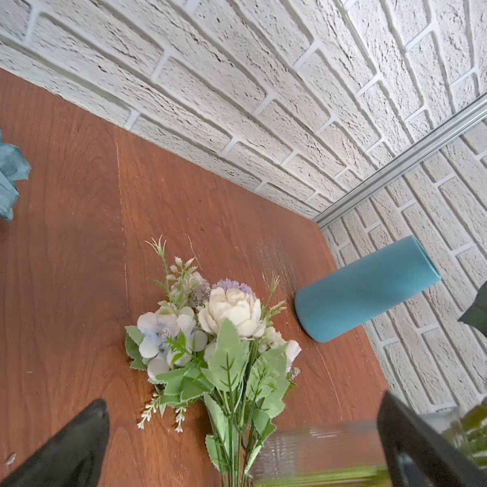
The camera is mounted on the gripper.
i need to know: does the teal cylinder vase go farther from the camera or closer to the camera when it's moved to the white bloom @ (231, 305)? Format: JSON
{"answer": "closer"}
Is the teal cylinder vase left of the robot's gripper in this frame? Format: JSON
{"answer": false}
In this image, would the teal cylinder vase be right or left of the white bloom? Format: JSON
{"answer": "right"}
